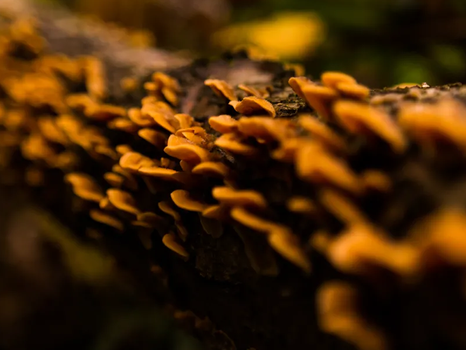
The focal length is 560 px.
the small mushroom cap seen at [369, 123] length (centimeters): 1.6
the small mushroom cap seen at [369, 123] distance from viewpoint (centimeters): 10.6
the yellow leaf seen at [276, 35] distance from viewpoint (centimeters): 30.6
